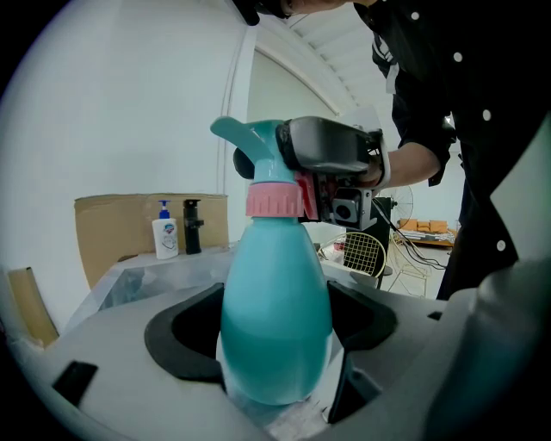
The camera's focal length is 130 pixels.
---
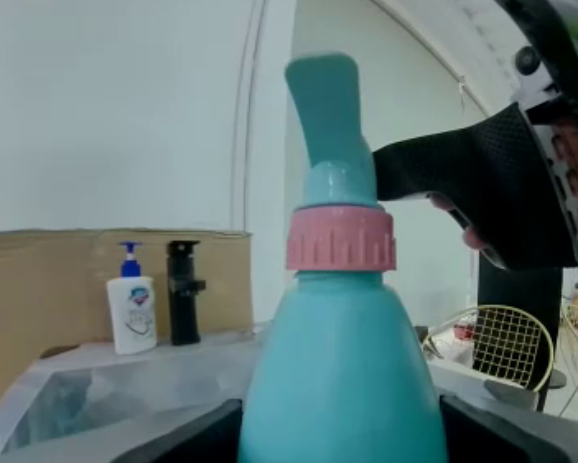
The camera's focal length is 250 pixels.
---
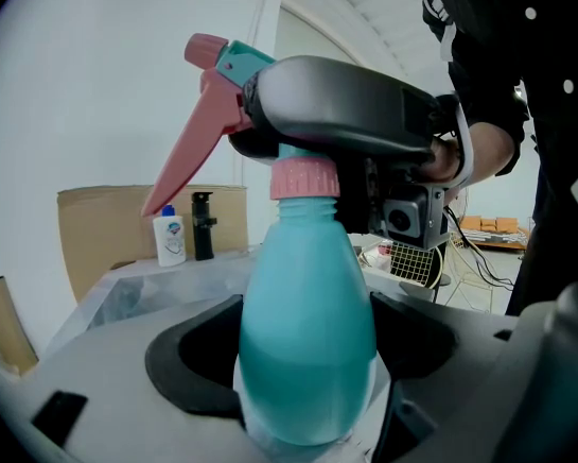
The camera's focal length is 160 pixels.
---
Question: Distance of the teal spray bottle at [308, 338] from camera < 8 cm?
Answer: Yes

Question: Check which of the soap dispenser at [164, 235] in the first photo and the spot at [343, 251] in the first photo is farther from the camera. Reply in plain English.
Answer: For the soap dispenser at [164, 235] in the first photo versus the spot at [343, 251] in the first photo, the deeper object is the spot at [343, 251] in the first photo.

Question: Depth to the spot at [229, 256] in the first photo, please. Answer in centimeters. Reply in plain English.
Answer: The distance between the camera and the spot at [229, 256] in the first photo comes out to 41.8 cm.

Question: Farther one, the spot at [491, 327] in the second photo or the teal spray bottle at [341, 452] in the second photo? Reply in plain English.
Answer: In terms of distance to the camera, between the spot at [491, 327] in the second photo and the teal spray bottle at [341, 452] in the second photo the larger belongs to the spot at [491, 327] in the second photo.

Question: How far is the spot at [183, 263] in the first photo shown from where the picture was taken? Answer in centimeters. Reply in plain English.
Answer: Relative to the camera, the spot at [183, 263] in the first photo shown sits at a depth of 32.0 cm.

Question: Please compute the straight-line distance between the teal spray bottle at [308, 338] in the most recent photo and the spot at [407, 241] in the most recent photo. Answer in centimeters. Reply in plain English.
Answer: Between the teal spray bottle at [308, 338] in the most recent photo and the spot at [407, 241] in the most recent photo, the distance is 12.6 cm.

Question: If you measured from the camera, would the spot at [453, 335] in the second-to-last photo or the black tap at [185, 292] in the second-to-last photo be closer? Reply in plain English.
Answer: Of the two, the spot at [453, 335] in the second-to-last photo and the black tap at [185, 292] in the second-to-last photo, the one nearest the camera is the black tap at [185, 292] in the second-to-last photo.

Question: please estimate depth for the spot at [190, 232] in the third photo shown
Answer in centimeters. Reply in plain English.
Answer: Along the camera's viewing axis, the spot at [190, 232] in the third photo shown is 46.3 cm out.

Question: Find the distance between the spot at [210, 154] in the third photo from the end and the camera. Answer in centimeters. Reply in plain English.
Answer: The spot at [210, 154] in the third photo from the end appears at a camera distance of 49.7 cm.

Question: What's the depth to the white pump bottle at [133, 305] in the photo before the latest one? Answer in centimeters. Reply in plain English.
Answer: From where the picture was taken, the white pump bottle at [133, 305] in the photo before the latest one is about 36.2 cm away.

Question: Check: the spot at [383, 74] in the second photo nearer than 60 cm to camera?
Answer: No

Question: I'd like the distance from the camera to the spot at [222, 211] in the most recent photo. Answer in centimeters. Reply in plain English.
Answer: From the lens, the spot at [222, 211] in the most recent photo is about 51.8 cm away.

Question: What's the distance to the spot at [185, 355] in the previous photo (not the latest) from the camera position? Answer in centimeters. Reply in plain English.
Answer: From the lens, the spot at [185, 355] in the previous photo (not the latest) is about 35.9 cm away.

